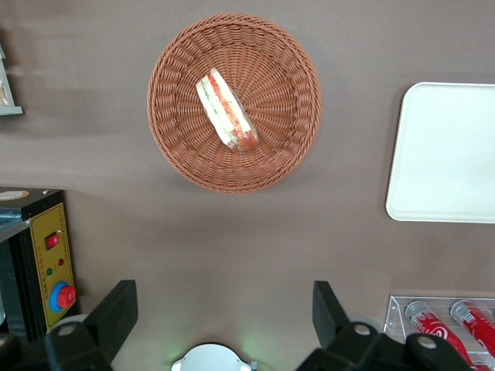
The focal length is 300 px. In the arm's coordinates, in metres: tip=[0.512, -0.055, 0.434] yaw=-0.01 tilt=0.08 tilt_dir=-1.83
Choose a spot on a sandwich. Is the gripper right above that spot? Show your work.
Sandwich: at (226, 110)
Going straight down, the gripper lands at: (246, 164)
Error right in the image ≈ -0.027 m
Error up in the image ≈ 0.098 m
Image right, in the arm's axes = (cos(yaw), sin(yaw)) = (cos(-0.01), sin(-0.01)) = (1.000, -0.010)
Image up, in the arm's axes = (-sin(yaw), cos(yaw)) = (0.010, 1.000)
Move = error right × image right + error up × image up = -0.027 × (1.000, -0.010) + 0.098 × (0.010, 1.000) = (-0.026, 0.098) m
New position = tip + move = (0.512, -0.055) + (-0.026, 0.098) = (0.486, 0.043) m
Length of the move = √((-0.026)² + 0.098²) = 0.101 m
Lined up (within 0.02 m)? 0.101 ≥ 0.02, so no
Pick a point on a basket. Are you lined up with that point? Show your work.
Basket: at (282, 147)
Going straight down, the gripper lands at: (246, 164)
Error right in the image ≈ 0.069 m
Error up in the image ≈ 0.032 m
Image right, in the arm's axes = (cos(yaw), sin(yaw)) = (cos(-0.01), sin(-0.01)) = (1.000, -0.010)
Image up, in the arm's axes = (-sin(yaw), cos(yaw)) = (0.010, 1.000)
Move = error right × image right + error up × image up = 0.069 × (1.000, -0.010) + 0.032 × (0.010, 1.000) = (0.069, 0.031) m
New position = tip + move = (0.512, -0.055) + (0.069, 0.031) = (0.581, -0.024) m
Length of the move = √(0.069² + 0.031²) = 0.076 m
Lined up (within 0.02 m)? 0.076 ≥ 0.02, so no
